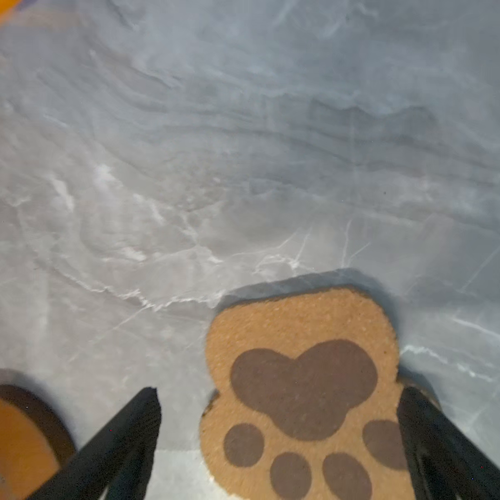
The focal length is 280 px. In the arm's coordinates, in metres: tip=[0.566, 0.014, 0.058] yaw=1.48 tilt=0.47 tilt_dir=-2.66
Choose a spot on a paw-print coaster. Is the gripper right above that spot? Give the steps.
Paw-print coaster: pixel (302, 434)
Going straight down, the gripper lands at: (300, 355)
Offset right in the picture ~ 0.001 m
Offset up in the picture ~ -0.036 m
Picture right, in the arm's axes = (cos(yaw), sin(yaw)) = (cos(1.48), sin(1.48)) = (0.091, 0.996)
Picture up, in the arm's axes = (-sin(yaw), cos(yaw)) = (-0.996, 0.091)
Move = offset right * picture right + offset up * picture up = 0.001 * (0.091, 0.996) + (-0.036) * (-0.996, 0.091) = (0.036, -0.002) m
New position = tip + move = (0.566, 0.014) + (0.036, -0.002) = (0.602, 0.012) m
Length of the move = sqrt(0.036**2 + (-0.002)**2) = 0.036 m
Lined up (within 0.02 m)? 0.036 >= 0.02, so no
